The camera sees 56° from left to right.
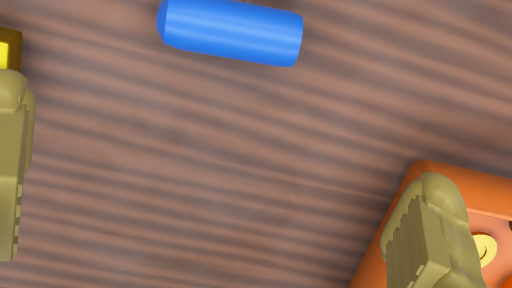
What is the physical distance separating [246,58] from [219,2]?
0.089 ft

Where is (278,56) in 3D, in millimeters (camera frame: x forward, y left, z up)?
(218, -10, 40)

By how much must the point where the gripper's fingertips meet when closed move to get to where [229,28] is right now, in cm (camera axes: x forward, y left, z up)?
(7.5, 0.3, 5.7)

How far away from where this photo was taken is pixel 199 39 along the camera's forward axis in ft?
0.694

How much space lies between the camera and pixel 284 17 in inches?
8.50

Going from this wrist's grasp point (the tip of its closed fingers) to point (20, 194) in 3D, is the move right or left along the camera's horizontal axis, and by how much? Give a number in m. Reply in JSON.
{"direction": "left", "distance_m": 0.037}

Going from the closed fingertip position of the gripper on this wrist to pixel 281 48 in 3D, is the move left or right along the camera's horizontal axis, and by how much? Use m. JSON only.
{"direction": "right", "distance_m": 0.020}

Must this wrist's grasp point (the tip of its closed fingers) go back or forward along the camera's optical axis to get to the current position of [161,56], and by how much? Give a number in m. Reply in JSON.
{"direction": "forward", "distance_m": 0.103}

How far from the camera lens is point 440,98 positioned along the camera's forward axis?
0.266m

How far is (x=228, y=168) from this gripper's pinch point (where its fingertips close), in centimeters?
13.9

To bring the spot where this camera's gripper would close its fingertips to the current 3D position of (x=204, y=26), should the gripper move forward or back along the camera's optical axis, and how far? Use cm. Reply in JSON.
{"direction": "forward", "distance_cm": 7.3}

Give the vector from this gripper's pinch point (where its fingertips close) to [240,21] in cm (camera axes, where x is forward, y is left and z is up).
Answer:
(7.5, -0.2, 6.0)

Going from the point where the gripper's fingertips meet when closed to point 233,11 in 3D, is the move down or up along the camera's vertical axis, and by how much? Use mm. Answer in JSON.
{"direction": "up", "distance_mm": 64}

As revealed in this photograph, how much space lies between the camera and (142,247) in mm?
295

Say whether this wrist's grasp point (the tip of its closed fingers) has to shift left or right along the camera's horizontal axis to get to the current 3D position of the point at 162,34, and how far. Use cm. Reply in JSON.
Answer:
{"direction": "left", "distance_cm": 3.3}

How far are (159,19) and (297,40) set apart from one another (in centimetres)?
6.1

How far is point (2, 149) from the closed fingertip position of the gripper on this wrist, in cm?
5.8

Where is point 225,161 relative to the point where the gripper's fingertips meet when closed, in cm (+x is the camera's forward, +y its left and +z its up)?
(13.6, 0.9, -0.3)

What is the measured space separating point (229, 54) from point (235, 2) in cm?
2.3

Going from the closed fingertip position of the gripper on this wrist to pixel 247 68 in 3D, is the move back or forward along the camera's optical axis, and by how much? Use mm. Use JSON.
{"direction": "forward", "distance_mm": 110}
